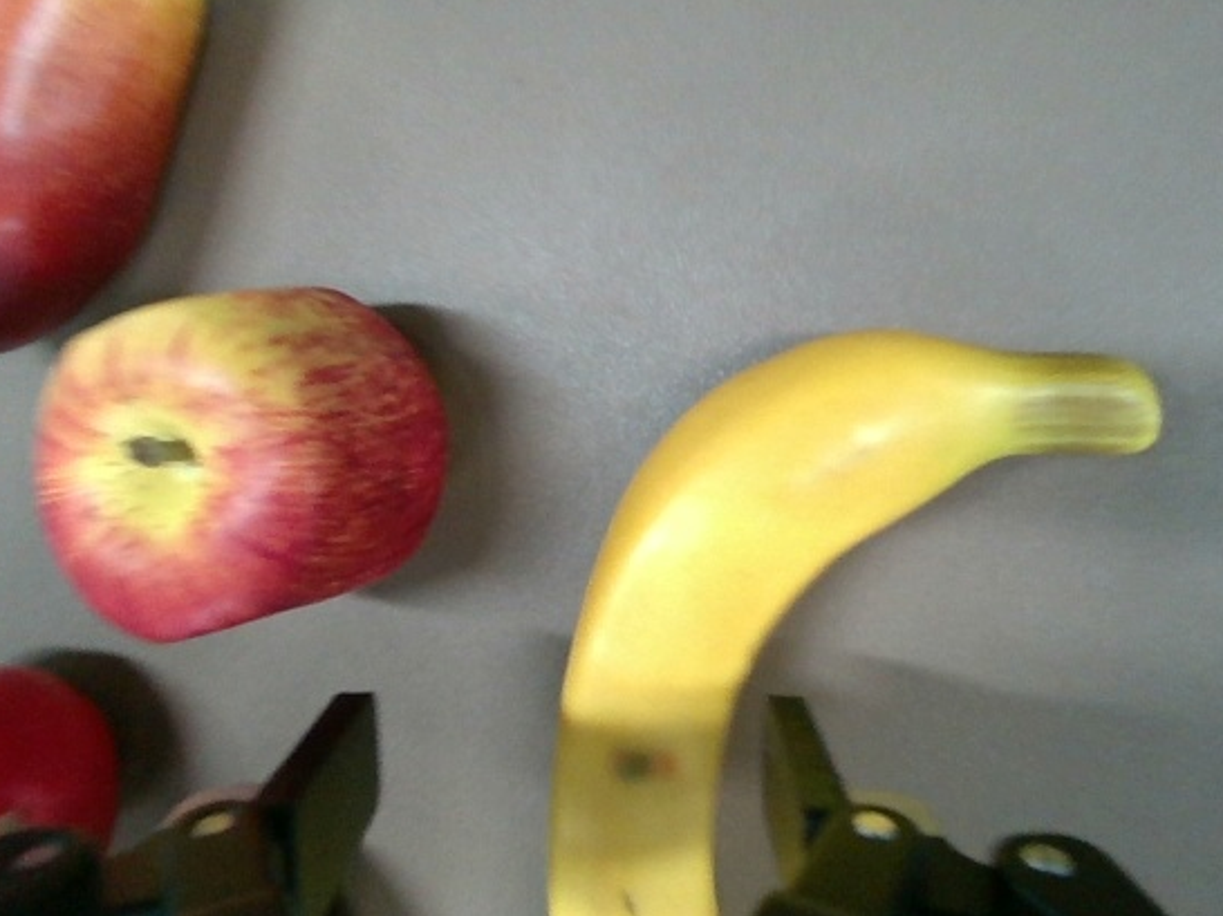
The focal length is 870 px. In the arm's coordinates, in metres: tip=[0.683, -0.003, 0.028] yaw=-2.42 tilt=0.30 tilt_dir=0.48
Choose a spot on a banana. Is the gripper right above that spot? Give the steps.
Banana: at (843, 433)
Spot straight below the gripper: (568, 761)
Gap right in the picture ~ 0.051 m
Gap up in the picture ~ 0.061 m
Picture right, in the arm's axes = (cos(yaw), sin(yaw)) = (cos(-2.42), sin(-2.42)) = (-0.751, -0.661)
Picture up, in the arm's axes = (-sin(yaw), cos(yaw)) = (0.661, -0.751)
Move = gap right * picture right + gap up * picture up = 0.051 * (-0.751, -0.661) + 0.061 * (0.661, -0.751) = (0.002, -0.080) m
New position = tip + move = (0.683, -0.003) + (0.002, -0.080) = (0.685, -0.083) m
Distance to move = sqrt(0.002**2 + (-0.080)**2) = 0.080 m
Lined up (within 0.02 m)? 0.080 >= 0.02, so no
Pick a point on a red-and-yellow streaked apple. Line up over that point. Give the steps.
Red-and-yellow streaked apple: at (240, 458)
Spot straight below the gripper: (568, 761)
Gap right in the picture ~ -0.046 m
Gap up in the picture ~ 0.059 m
Picture right, in the arm's axes = (cos(yaw), sin(yaw)) = (cos(-2.42), sin(-2.42)) = (-0.751, -0.661)
Picture up, in the arm's axes = (-sin(yaw), cos(yaw)) = (0.661, -0.751)
Move = gap right * picture right + gap up * picture up = -0.046 * (-0.751, -0.661) + 0.059 * (0.661, -0.751) = (0.074, -0.014) m
New position = tip + move = (0.683, -0.003) + (0.074, -0.014) = (0.757, -0.017) m
Distance to move = sqrt(0.074**2 + (-0.014)**2) = 0.075 m
Lined up to begin with (within 0.02 m)? 0.075 >= 0.02, so no
